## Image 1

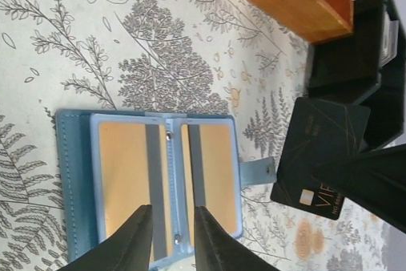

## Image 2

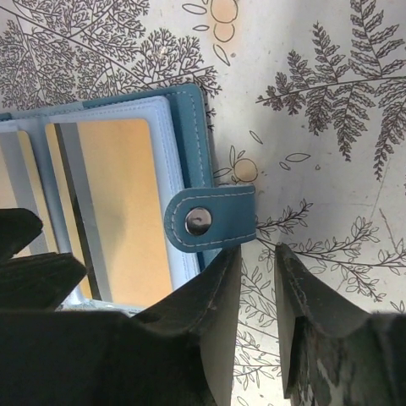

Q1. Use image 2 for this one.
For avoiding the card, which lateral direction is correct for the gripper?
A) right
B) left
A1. A) right

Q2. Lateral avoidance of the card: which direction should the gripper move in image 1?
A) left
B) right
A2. A) left

